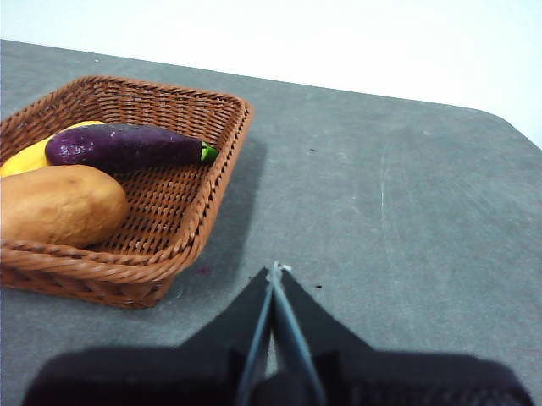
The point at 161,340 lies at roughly 23.5 centimetres from the camera.
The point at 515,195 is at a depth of 46.3 centimetres.
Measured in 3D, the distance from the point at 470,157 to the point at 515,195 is 9.3 centimetres.
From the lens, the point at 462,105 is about 72.3 centimetres away.
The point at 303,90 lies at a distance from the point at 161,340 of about 54.4 centimetres.
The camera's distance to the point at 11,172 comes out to 26.0 centimetres.
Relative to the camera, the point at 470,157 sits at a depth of 53.7 centimetres.
